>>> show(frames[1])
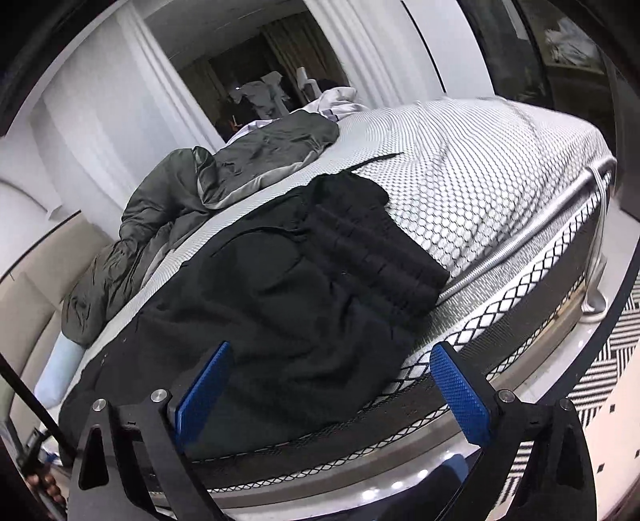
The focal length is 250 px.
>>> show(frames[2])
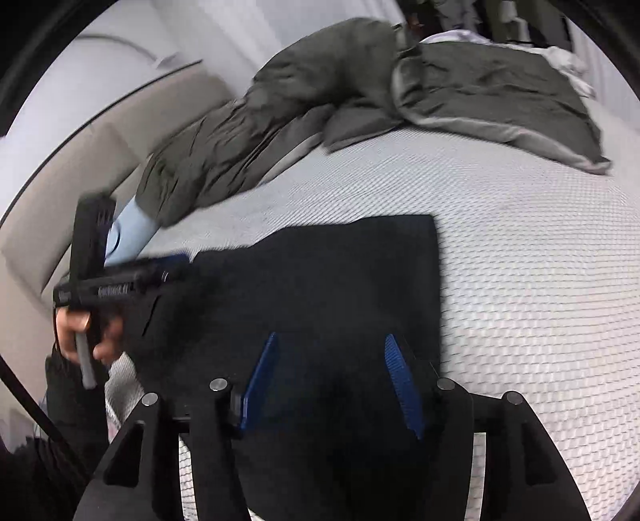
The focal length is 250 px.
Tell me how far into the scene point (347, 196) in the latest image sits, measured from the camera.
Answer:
Looks like 393 millimeters.
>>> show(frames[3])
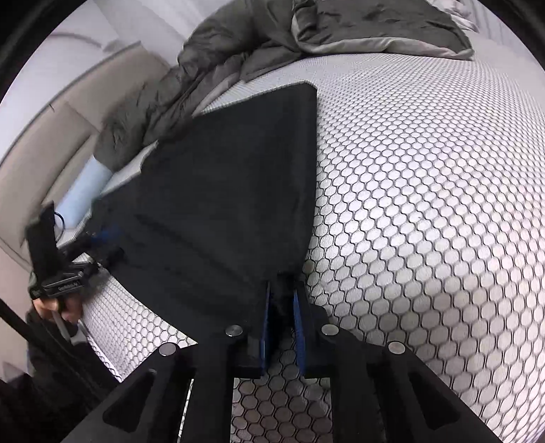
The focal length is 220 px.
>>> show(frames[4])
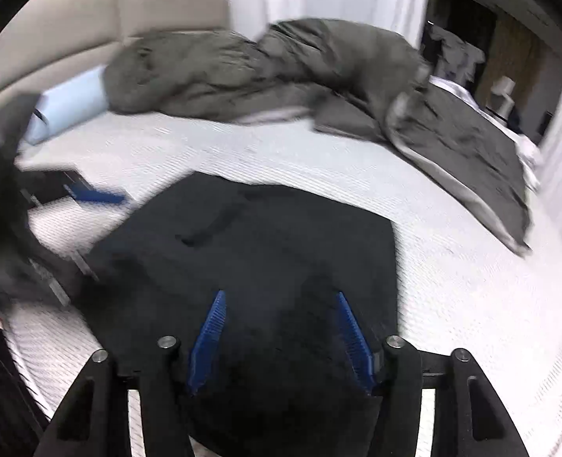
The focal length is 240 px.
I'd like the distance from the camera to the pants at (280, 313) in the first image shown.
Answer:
It's 183 millimeters away.
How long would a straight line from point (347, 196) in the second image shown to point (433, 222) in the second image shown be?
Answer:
About 164 millimeters, straight-line.
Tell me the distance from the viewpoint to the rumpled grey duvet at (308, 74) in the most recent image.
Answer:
The camera is 539 millimeters from the rumpled grey duvet at (308, 74) in the most recent image.
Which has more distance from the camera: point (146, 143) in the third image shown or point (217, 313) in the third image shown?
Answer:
Point (146, 143) in the third image shown is deeper.
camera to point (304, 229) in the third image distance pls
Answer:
It's about 143 millimeters away.
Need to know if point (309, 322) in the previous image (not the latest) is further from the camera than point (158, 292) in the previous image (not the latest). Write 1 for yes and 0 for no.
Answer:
0
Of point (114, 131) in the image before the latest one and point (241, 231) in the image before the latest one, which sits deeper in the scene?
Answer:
Point (114, 131) in the image before the latest one is more distant.
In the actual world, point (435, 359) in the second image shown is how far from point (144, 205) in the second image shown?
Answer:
About 988 millimeters.
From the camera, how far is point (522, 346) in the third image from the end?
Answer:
Looks like 153 millimeters.
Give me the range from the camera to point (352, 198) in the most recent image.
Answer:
It's 387 millimeters away.
